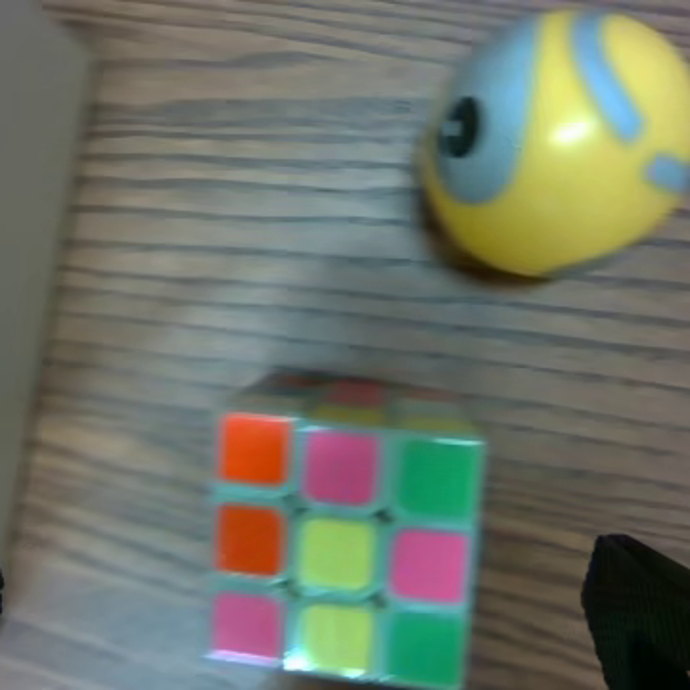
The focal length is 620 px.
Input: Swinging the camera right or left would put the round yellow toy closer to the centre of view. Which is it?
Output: right
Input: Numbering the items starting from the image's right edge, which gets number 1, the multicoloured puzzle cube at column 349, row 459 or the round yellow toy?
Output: the round yellow toy
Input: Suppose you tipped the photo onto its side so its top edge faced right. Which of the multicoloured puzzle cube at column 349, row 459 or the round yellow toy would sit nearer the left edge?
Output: the multicoloured puzzle cube
